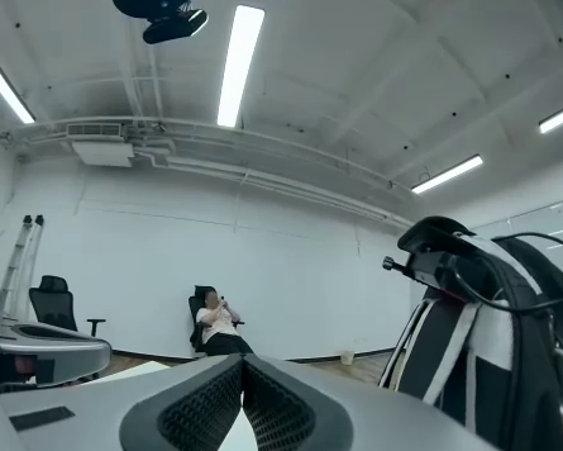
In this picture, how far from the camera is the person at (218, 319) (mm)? 2024 mm.
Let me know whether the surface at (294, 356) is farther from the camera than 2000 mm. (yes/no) Yes.
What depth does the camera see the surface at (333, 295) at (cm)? 323.7 cm.
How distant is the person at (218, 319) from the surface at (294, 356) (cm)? 150.5 cm.
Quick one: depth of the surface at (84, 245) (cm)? 184.2 cm.
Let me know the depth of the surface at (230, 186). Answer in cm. 306.4 cm.
